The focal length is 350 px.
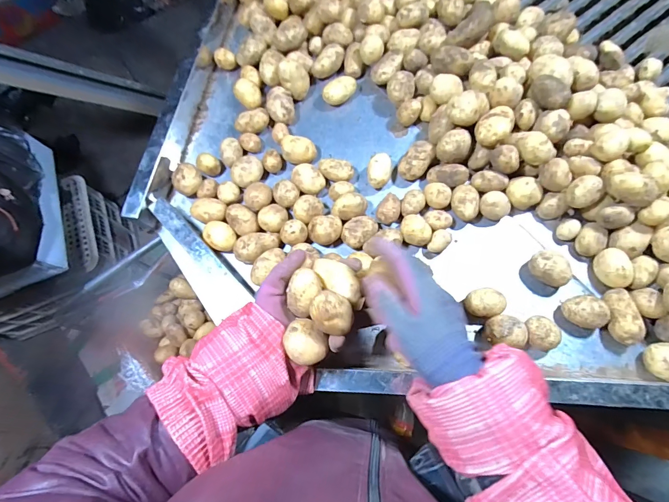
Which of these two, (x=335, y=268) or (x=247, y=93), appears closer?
(x=335, y=268)

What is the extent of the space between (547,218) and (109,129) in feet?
5.534

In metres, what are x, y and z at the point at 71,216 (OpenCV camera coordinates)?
(-0.806, -0.105, 1.086)

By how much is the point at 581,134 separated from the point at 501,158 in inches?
4.91

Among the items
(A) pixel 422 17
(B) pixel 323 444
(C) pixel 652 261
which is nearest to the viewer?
(B) pixel 323 444

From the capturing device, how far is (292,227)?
1.568ft

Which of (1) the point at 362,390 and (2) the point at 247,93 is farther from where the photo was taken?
(2) the point at 247,93

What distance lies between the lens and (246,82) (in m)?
0.557

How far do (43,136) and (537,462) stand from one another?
2.043 metres

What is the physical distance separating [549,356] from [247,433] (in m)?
0.369

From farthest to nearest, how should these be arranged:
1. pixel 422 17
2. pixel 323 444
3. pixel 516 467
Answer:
pixel 422 17 → pixel 323 444 → pixel 516 467

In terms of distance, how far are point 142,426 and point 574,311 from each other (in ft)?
1.581

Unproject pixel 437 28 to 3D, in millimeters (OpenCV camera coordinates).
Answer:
(165, -353, 565)

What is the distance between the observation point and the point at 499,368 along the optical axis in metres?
0.270

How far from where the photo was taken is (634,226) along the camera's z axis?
45.1 centimetres

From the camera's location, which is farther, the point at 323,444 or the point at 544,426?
the point at 323,444

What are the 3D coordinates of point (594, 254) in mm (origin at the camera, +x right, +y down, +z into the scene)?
(333, 5, 455)

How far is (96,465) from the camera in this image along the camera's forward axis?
0.289 m

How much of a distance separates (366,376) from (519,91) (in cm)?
42.4

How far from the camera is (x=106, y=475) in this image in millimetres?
284

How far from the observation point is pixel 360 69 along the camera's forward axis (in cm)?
57.4

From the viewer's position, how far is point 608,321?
1.402 ft

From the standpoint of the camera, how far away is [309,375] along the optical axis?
15.34 inches
